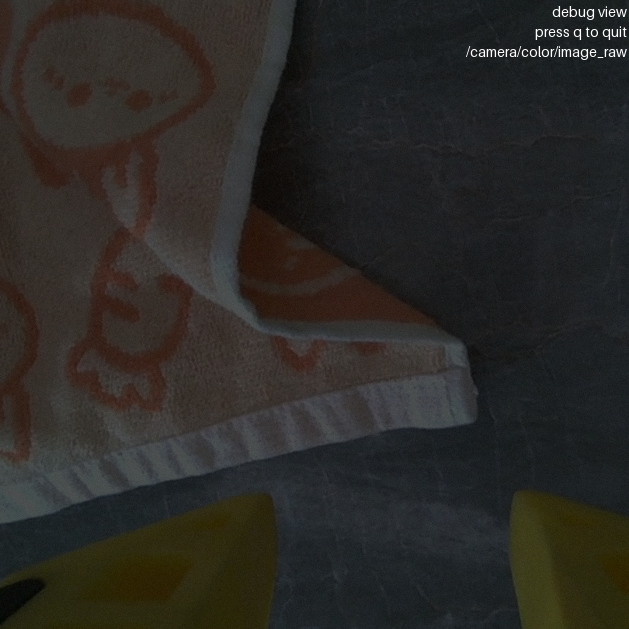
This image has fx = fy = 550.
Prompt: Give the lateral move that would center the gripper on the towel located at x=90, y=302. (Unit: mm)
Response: 92 millimeters to the left

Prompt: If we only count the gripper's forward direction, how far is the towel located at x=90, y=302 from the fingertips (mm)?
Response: ~83 millimeters

